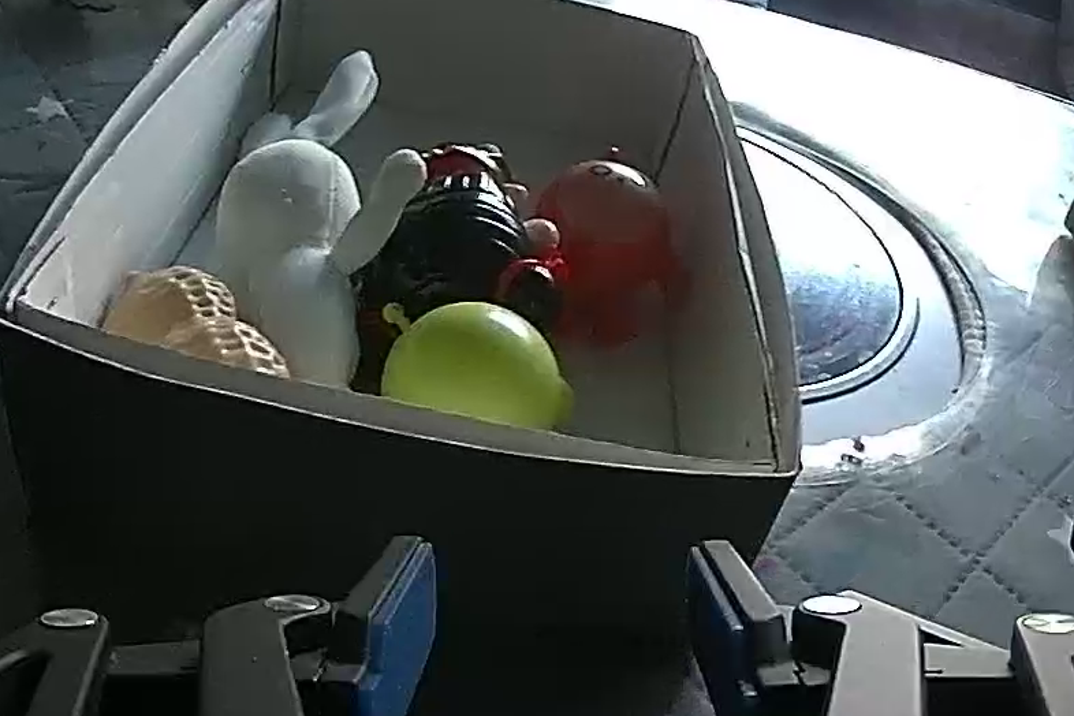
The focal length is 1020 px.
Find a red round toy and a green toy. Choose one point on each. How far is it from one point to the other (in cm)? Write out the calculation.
Red round toy: pixel (614, 232), depth ≈ 34.5 cm
Green toy: pixel (477, 369), depth ≈ 27.1 cm
Offset in the image plane ≈ 5.8 cm
Depth offset = 34.5 - 27.1 = 7.4 cm
Straight-line distance = √(offset in the image plane² + depth offset²) = √(5.8² + 7.4²) = 9.4 cm
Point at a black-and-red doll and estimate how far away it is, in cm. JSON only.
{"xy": [457, 226], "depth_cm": 30.8}
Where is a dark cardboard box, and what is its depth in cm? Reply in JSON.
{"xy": [354, 465], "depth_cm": 21.6}
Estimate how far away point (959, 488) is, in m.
0.345
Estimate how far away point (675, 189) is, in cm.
41.6
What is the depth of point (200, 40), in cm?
34.6
